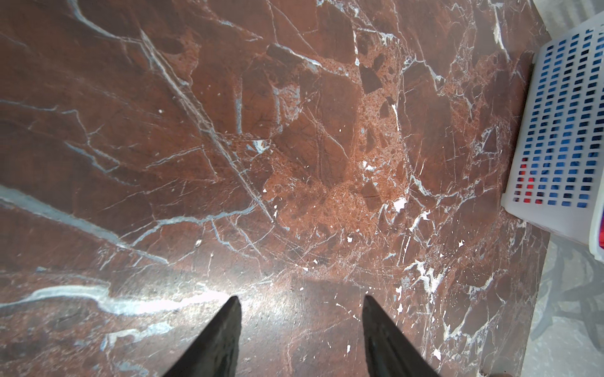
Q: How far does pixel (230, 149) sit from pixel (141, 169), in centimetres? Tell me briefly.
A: Measured in 3D, the distance from pixel (141, 169) to pixel (230, 149) is 5.5 cm.
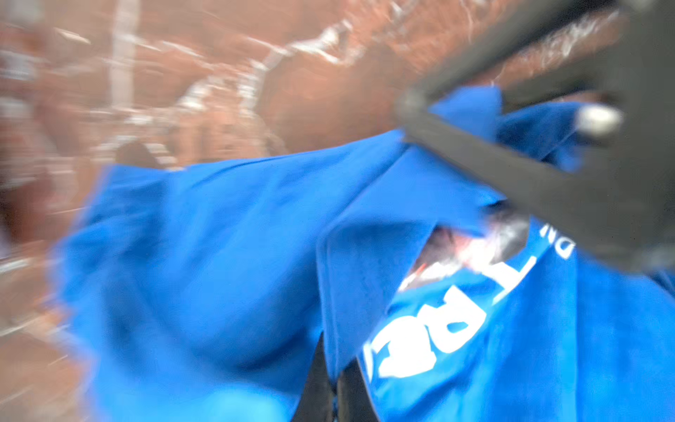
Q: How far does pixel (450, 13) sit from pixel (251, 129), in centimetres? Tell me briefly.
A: Measured in 3D, the distance from pixel (251, 129) to pixel (450, 13) is 13.4 cm.
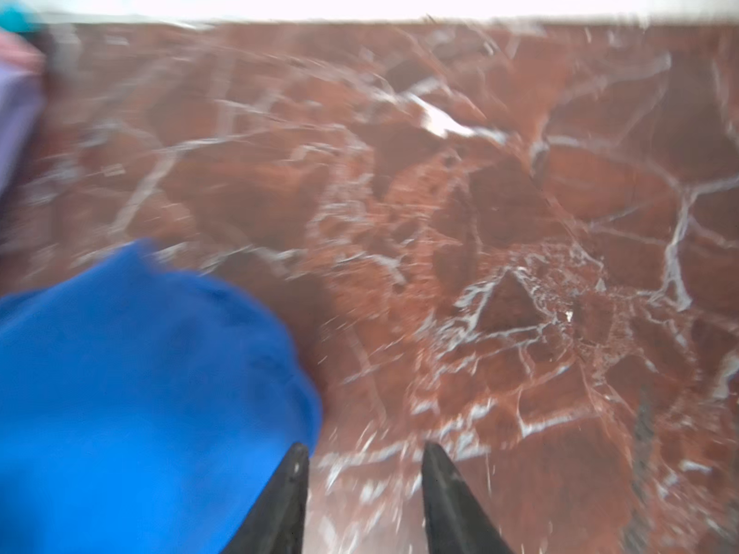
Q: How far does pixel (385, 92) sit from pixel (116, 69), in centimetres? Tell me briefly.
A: Measured in 3D, the distance from pixel (116, 69) to pixel (385, 92) is 26.0 cm.
